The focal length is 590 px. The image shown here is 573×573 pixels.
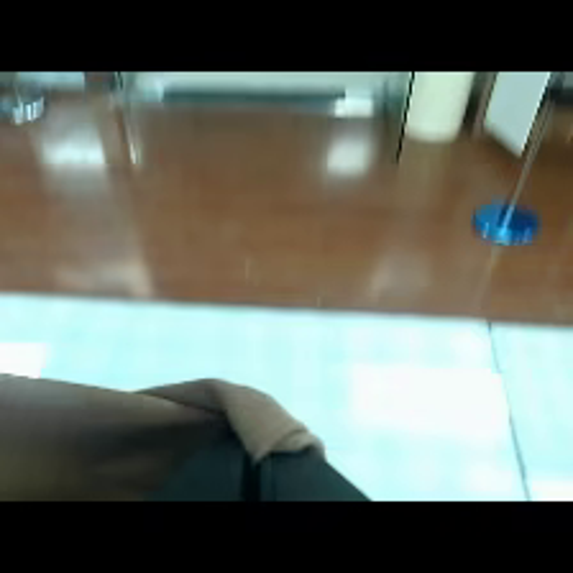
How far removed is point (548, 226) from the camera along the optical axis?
107.6 centimetres

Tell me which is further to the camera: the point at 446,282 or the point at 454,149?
the point at 454,149

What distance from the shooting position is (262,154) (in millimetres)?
1265

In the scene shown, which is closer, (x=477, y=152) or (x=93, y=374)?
(x=93, y=374)

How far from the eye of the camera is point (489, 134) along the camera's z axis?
1.314 m

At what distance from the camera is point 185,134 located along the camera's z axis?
1.330 meters

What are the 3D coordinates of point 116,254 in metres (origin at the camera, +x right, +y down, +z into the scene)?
(-0.234, -0.114, 1.038)

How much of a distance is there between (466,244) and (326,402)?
0.442 metres

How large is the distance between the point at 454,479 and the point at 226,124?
96.0 centimetres

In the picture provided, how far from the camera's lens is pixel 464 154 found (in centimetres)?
125.1

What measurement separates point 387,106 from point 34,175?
0.827 metres

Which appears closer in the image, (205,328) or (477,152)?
(205,328)

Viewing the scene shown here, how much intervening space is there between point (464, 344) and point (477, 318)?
0.209 feet

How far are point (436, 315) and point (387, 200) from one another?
1.029 ft

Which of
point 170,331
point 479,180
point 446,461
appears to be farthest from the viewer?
point 479,180

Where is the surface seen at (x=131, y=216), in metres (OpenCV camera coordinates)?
(-0.222, -0.196, 1.116)

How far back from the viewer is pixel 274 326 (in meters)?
0.912

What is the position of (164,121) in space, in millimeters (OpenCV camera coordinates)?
(-196, -462, 1372)

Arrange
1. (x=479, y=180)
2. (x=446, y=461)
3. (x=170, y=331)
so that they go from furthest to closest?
(x=479, y=180) → (x=170, y=331) → (x=446, y=461)

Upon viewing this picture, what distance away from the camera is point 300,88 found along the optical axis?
147.7cm

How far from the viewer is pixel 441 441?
0.764 m

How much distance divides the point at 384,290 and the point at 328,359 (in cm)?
18.1

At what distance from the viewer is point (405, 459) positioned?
2.451 feet
